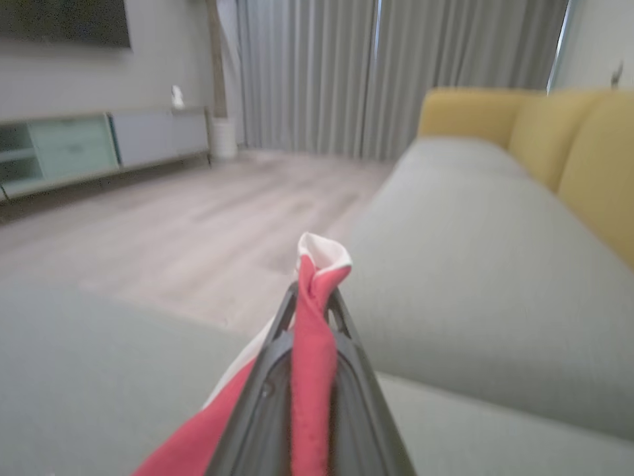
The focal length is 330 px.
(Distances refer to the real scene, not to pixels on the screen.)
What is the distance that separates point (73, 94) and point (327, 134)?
225.2cm

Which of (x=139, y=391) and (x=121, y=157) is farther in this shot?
(x=121, y=157)

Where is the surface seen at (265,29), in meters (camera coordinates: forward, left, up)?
(3.385, 0.520, 2.082)

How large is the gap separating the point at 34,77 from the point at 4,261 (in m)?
1.18

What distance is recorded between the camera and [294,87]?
351.9cm

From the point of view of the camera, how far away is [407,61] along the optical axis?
3.09m

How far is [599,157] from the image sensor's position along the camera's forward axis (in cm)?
91.8

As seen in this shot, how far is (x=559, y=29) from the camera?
2.63 metres

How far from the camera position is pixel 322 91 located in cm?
343.4

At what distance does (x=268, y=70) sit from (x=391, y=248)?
11.446 feet

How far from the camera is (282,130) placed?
3.73 metres

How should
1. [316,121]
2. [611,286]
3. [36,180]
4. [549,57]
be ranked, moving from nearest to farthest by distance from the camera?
[611,286] < [36,180] < [549,57] < [316,121]

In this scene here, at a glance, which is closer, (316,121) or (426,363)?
(426,363)

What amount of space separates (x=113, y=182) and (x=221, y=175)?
2.519ft

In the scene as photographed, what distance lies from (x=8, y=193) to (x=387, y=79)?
118.94 inches

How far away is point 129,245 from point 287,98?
2707 mm

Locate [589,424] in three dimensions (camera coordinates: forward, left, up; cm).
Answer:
(34.7, -30.9, -21.0)

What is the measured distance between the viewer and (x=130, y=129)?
2104 mm

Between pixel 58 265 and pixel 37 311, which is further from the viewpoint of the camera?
pixel 58 265

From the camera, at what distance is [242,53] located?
3496mm

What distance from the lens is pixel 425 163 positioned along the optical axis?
136.6 cm

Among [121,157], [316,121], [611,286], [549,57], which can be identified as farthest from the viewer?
[316,121]

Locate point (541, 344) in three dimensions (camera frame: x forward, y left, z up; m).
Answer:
(0.384, -0.270, -0.128)
